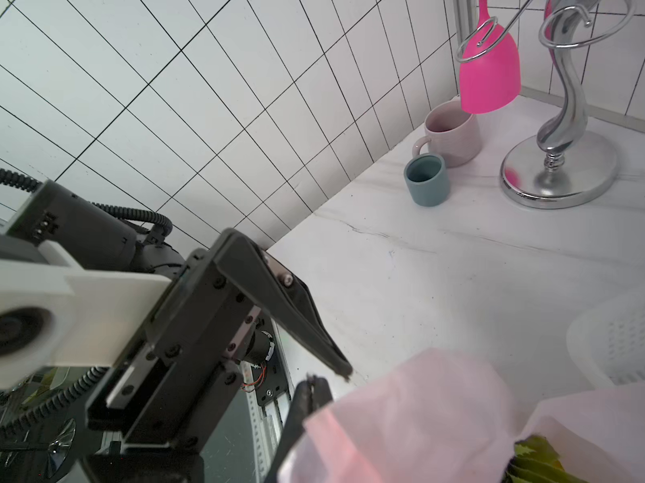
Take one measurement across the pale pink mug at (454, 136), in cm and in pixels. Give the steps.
Actual size ~ 12.1 cm
Edge pixels: (425, 123), (481, 148)
Size in pixels = sqrt((481 - 425)**2 + (148 - 123)**2) = 61 px
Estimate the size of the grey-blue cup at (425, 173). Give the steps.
Actual size ~ 9.8 cm
Edge pixels: (420, 155), (434, 205)
Size in pixels = sqrt((434 - 420)**2 + (205 - 155)**2) = 52 px
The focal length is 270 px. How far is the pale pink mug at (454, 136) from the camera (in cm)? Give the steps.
Depth = focal length * actual size / size in pixels = 270 * 12.1 / 61 = 53.6 cm
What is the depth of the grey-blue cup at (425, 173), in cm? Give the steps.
Depth = focal length * actual size / size in pixels = 270 * 9.8 / 52 = 50.9 cm
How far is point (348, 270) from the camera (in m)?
0.582
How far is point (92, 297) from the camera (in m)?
0.116
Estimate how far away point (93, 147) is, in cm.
50.1
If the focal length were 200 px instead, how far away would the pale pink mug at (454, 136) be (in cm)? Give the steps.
Depth = focal length * actual size / size in pixels = 200 * 12.1 / 61 = 39.7 cm
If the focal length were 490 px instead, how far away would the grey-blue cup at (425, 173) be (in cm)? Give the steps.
Depth = focal length * actual size / size in pixels = 490 * 9.8 / 52 = 92.3 cm
